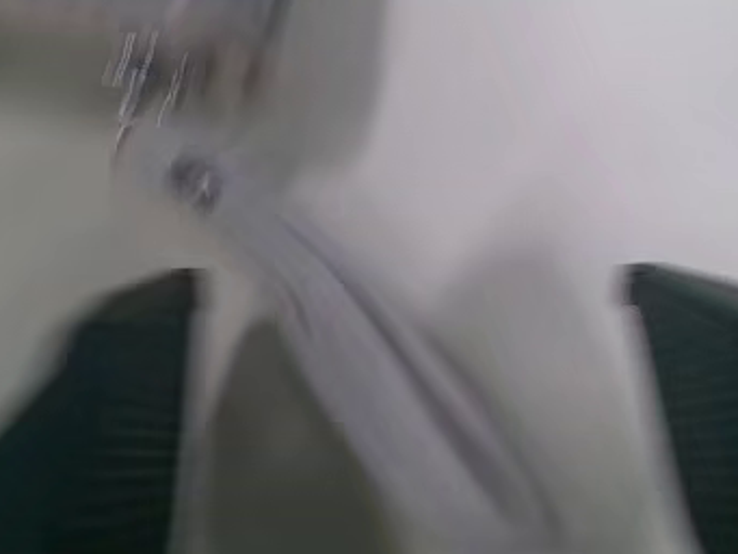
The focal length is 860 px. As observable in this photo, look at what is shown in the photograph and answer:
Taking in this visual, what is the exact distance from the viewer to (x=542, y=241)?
0.406 feet

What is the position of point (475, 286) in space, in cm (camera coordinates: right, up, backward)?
(1.4, -0.1, -11.7)

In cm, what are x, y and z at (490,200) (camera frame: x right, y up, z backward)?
(1.8, 1.1, -12.7)

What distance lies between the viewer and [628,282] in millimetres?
98

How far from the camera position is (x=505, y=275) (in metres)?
0.12

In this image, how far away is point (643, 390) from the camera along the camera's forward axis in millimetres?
108

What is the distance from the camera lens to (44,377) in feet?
0.24

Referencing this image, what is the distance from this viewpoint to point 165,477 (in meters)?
0.08

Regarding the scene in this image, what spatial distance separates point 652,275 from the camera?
0.10m

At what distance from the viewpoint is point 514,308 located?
11.5 centimetres

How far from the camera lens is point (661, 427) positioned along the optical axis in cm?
9.3
